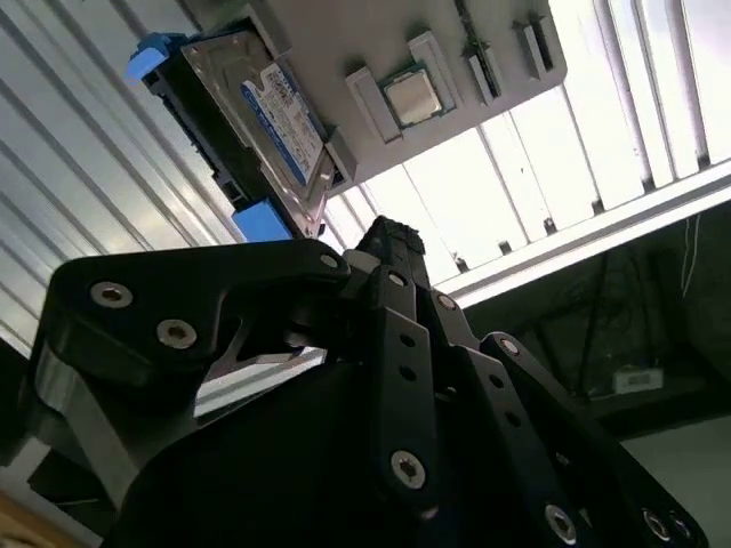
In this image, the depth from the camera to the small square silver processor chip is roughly 12 inches.
